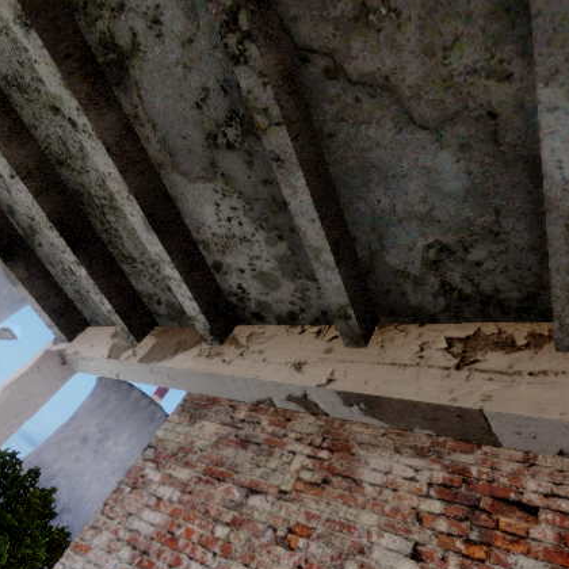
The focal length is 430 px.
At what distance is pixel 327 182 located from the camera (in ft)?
8.30

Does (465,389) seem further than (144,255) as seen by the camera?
No

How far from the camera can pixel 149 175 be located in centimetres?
304

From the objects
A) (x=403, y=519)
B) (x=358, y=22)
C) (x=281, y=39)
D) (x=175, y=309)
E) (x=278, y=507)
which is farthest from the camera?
(x=175, y=309)

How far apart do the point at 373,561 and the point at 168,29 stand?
3.29 m

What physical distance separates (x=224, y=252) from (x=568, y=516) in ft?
8.94

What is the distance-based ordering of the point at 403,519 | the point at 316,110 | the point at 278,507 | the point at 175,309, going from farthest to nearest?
the point at 175,309 → the point at 278,507 → the point at 403,519 → the point at 316,110

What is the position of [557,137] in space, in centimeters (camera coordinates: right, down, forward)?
(113, -61, 173)

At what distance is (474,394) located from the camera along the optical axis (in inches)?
92.8

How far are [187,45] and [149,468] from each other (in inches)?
132

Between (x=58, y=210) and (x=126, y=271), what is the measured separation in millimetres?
763

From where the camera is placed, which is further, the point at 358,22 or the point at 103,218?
the point at 103,218

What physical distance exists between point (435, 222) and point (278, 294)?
1.37 metres

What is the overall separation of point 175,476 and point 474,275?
286 centimetres

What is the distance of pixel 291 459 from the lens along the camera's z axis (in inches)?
134

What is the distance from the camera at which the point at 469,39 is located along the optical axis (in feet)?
6.17

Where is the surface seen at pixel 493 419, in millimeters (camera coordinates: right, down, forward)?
(1109, 709, 2275)

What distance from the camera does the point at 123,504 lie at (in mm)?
3665

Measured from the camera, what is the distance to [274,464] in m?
3.43

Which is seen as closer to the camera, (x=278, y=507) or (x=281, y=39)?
(x=281, y=39)

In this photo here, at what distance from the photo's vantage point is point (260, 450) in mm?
3580

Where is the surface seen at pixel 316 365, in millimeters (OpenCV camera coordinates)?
(225, 553, 3014)

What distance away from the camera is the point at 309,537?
9.41 ft
